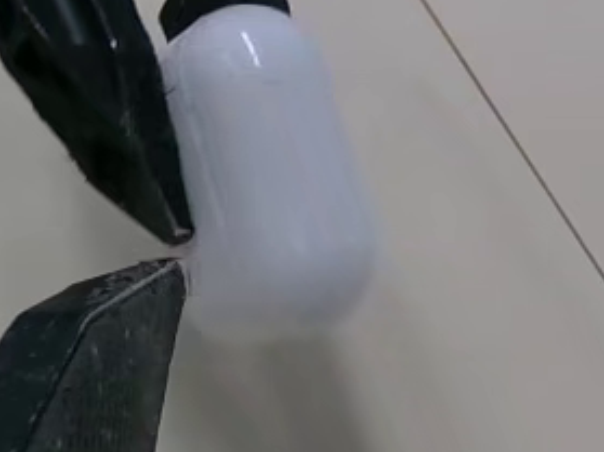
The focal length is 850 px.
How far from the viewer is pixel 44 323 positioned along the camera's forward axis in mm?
80

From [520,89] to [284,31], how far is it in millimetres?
269

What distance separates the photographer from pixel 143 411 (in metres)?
0.091

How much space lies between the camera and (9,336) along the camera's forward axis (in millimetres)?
79

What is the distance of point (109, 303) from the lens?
0.276 ft

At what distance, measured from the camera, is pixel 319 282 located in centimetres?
12.8

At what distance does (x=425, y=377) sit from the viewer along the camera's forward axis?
26.8 cm

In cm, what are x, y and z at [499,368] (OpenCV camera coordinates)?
(6.5, 4.8, 27.4)

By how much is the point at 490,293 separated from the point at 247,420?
0.101 meters

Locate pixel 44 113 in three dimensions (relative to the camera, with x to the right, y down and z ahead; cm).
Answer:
(-4.2, -1.8, 14.1)

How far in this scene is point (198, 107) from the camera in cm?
13.5

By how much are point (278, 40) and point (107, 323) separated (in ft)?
0.235

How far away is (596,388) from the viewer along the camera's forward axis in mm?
275

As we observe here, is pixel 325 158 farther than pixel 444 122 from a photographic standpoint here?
No

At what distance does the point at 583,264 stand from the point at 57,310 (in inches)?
10.52

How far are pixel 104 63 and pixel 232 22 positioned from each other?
0.022 meters

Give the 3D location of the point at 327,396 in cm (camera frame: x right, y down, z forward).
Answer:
(0.8, 5.2, 25.8)

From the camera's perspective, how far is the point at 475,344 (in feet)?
0.917
